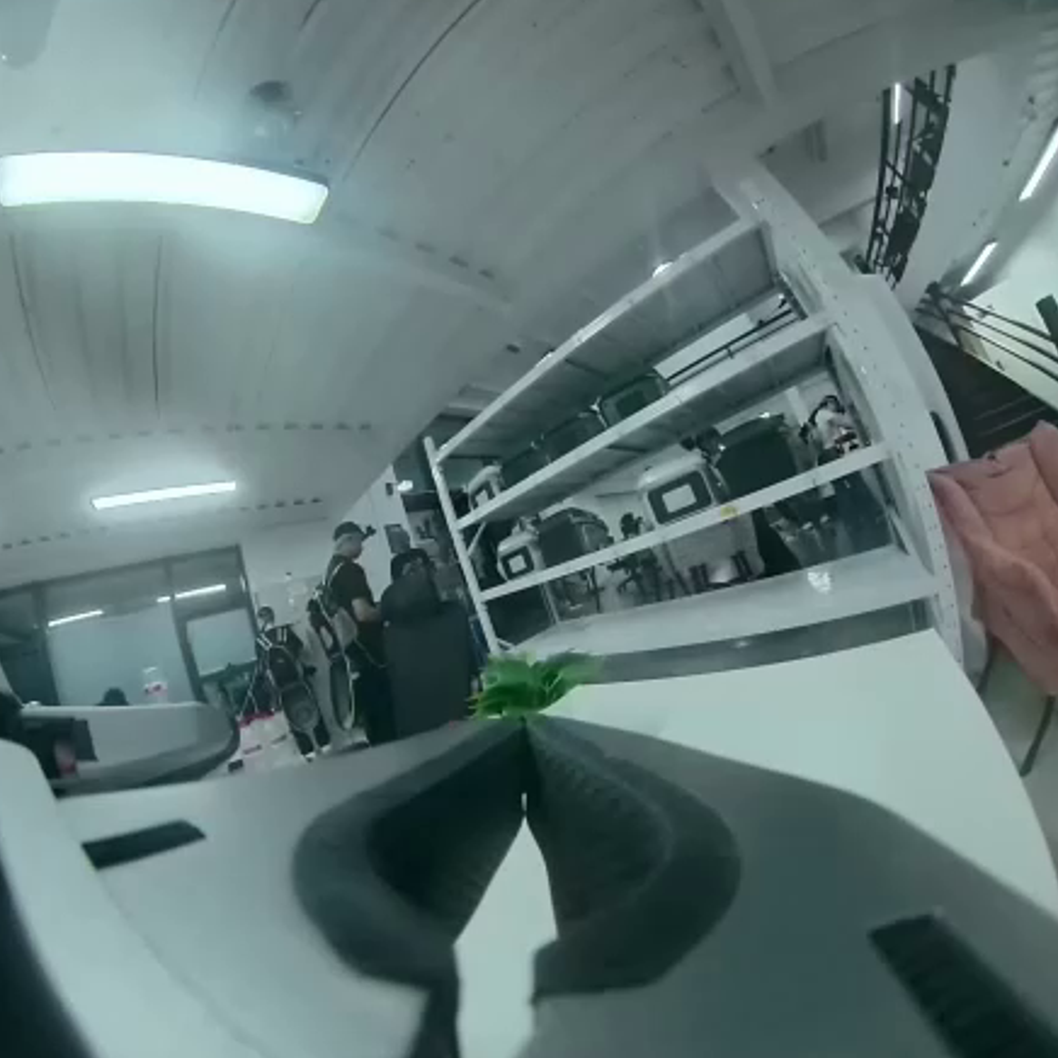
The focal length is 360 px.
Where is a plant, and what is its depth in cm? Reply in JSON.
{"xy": [530, 680], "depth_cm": 45.5}
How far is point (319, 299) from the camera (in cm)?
167.8
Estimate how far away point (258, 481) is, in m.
3.291
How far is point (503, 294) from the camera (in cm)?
206.9
